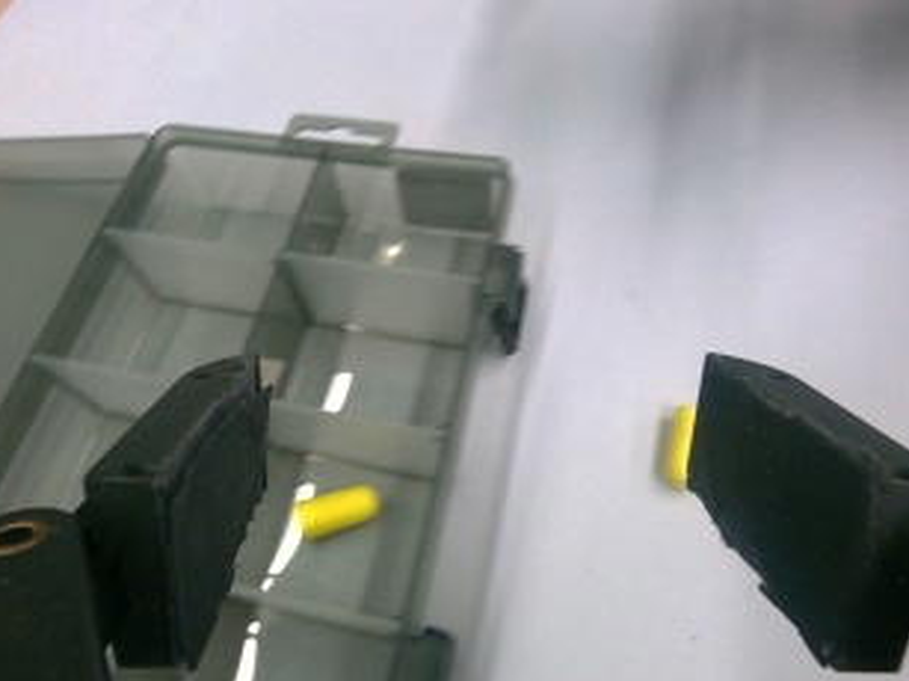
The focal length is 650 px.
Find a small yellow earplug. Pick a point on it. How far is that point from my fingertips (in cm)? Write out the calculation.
Where the fingertips would meet: pixel (478, 398), depth ≈ 11.4 cm
Small yellow earplug: pixel (333, 510), depth ≈ 19.3 cm
Ahead = object depth - fingertip depth = 19.3 - 11.4 = 7.9 cm
Right of the fingertips ≈ -3.7 cm
Down from the fingertips ≈ 3.9 cm
Total distance = sqrt(ahead^2 + right^2 + down^2) = sqrt(7.9^2 + (-3.7)^2 + 3.9^2) = 9.6 cm
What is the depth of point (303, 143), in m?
0.23
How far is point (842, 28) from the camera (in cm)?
28.5
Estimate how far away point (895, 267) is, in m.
0.23
